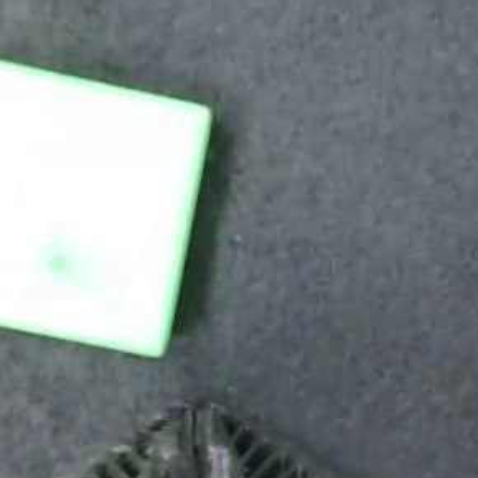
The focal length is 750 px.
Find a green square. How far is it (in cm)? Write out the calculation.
Pixel: (65, 205)
Endpoints: (30, 331), (81, 79)
Size in the image = √((81 - 30)² + (331 - 79)²) = 257 px
True size ≈ 3.5 cm
Depth = focal length · true size / size in the image = 750 · 3.5 / 257 = 10.2 cm
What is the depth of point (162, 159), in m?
0.102
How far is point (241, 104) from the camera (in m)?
0.111
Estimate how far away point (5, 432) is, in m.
0.122
